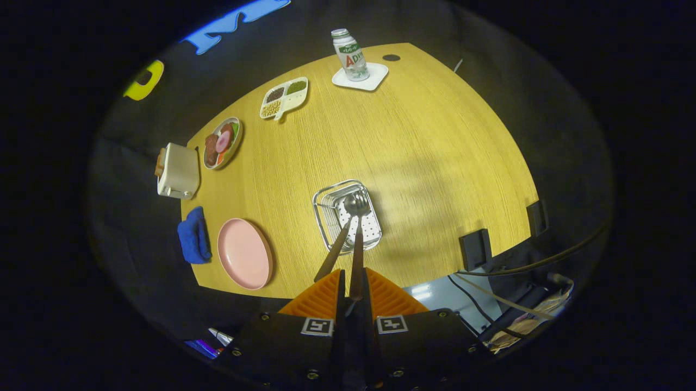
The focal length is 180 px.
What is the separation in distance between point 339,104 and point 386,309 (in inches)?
17.83

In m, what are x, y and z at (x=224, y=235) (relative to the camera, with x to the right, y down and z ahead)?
(-0.344, 0.103, 0.384)

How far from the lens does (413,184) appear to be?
29.9 centimetres

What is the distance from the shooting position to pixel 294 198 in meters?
0.36

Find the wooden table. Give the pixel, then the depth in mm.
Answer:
[424,146], 303 mm

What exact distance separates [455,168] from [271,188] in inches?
15.37

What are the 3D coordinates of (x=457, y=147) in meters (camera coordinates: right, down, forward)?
(0.203, -0.120, 0.284)

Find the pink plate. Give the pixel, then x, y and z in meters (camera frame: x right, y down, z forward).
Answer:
[244, 252], at (-0.266, 0.142, 0.371)

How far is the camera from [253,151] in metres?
0.42

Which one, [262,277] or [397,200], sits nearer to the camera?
[397,200]

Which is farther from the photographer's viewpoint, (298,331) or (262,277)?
(262,277)

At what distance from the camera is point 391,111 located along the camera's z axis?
1.095 ft

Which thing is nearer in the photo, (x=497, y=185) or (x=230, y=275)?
(x=497, y=185)

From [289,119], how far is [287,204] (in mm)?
267

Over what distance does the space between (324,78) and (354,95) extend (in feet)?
0.51

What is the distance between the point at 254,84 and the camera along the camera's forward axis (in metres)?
0.46

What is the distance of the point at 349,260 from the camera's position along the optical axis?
306 mm

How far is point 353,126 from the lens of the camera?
350 mm

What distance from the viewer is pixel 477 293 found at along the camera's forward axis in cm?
77.6

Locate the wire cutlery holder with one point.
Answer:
[326, 203]

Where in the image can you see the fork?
[333,252]
